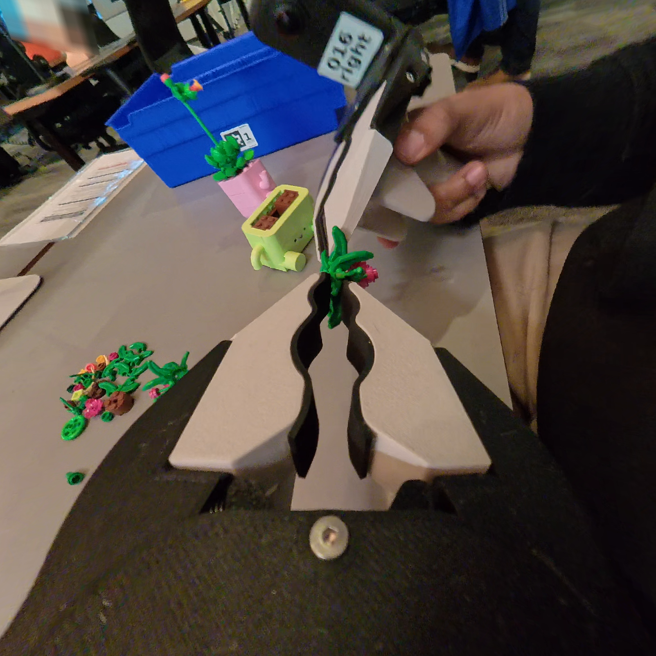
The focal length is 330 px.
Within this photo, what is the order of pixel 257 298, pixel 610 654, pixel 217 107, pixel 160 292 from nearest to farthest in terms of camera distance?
pixel 610 654
pixel 257 298
pixel 160 292
pixel 217 107

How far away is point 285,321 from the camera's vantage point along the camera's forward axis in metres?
0.105

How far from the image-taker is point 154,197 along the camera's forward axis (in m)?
0.488

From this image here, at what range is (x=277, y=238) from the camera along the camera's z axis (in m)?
0.267

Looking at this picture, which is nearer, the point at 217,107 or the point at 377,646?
the point at 377,646

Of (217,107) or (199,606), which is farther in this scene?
(217,107)

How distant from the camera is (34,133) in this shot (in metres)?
2.317

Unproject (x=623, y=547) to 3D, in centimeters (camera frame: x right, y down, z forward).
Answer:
(11.4, 8.4, 12.9)

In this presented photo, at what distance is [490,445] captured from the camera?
6.9 centimetres

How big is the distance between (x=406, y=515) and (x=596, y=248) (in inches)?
9.69

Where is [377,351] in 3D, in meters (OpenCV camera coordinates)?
(0.014, 0.006, 0.093)

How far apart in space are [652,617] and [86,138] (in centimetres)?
314.1

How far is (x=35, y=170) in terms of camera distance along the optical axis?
374.5 centimetres

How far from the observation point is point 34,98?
5.471 ft

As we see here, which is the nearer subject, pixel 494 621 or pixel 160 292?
pixel 494 621

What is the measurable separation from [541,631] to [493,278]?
24.9 centimetres

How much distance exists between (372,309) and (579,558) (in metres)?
0.076

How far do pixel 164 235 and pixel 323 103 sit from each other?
25.8 cm

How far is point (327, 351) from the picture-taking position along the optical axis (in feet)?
0.754

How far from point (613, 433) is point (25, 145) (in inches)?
244.89

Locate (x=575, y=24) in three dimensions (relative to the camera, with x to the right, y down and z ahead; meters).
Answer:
(1.450, -1.781, 1.806)

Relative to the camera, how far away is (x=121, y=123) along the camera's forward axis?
427 mm

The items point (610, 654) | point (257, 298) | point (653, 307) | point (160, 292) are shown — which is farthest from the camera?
point (160, 292)
